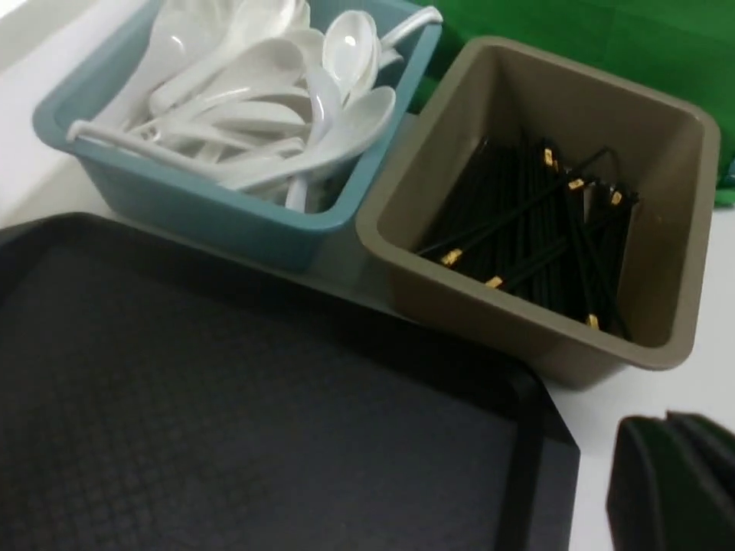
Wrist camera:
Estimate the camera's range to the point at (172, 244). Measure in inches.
20.8 in from the camera.
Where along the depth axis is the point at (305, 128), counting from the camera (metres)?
The point at (305, 128) sits about 0.519 m away.
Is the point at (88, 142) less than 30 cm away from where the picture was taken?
no
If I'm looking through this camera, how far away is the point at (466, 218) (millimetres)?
Its depth is about 567 mm.
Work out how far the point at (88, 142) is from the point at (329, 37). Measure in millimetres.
approx 219 mm
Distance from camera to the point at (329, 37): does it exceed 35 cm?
yes
